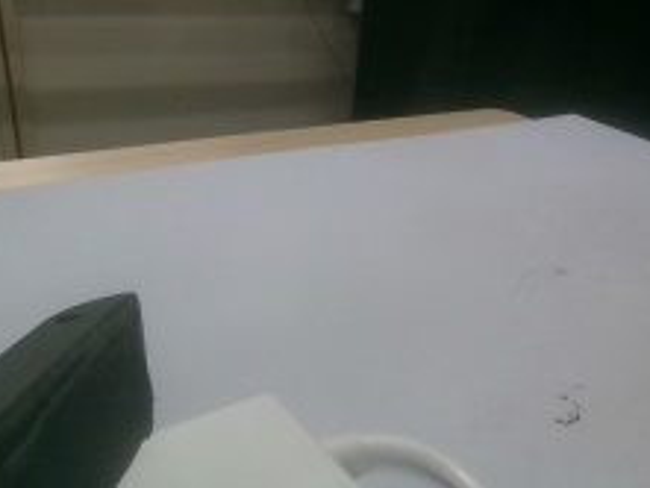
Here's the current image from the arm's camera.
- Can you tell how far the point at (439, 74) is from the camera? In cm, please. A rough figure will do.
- 118 cm
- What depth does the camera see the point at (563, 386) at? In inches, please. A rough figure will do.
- 10 in
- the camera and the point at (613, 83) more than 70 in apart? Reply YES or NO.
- NO
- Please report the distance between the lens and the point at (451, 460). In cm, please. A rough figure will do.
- 21 cm
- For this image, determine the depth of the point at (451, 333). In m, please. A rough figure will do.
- 0.29 m
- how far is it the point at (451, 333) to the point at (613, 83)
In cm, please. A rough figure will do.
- 69 cm
